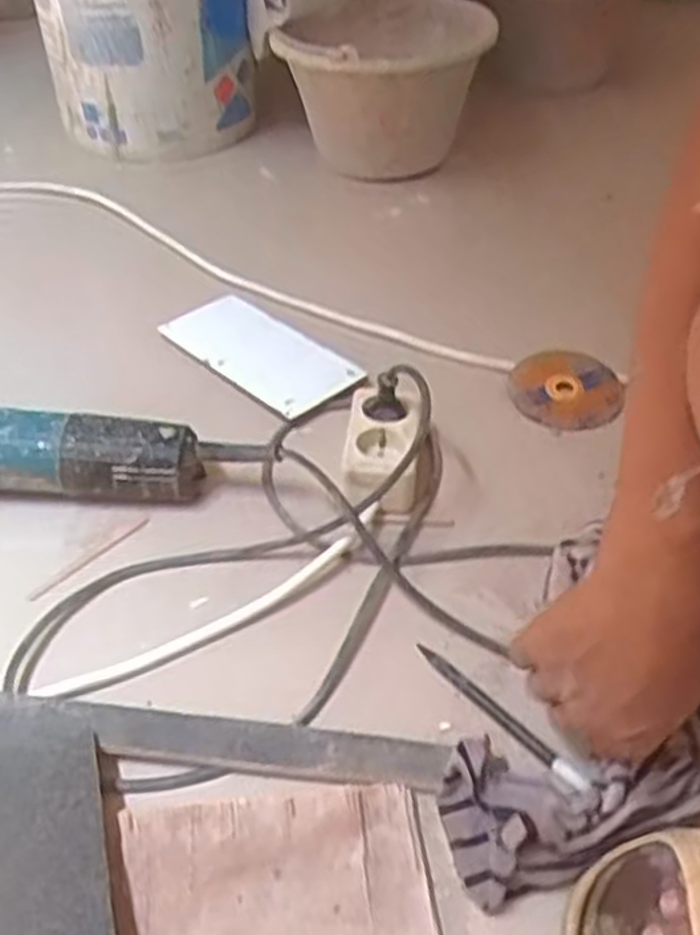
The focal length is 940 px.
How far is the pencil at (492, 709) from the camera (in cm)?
57.9
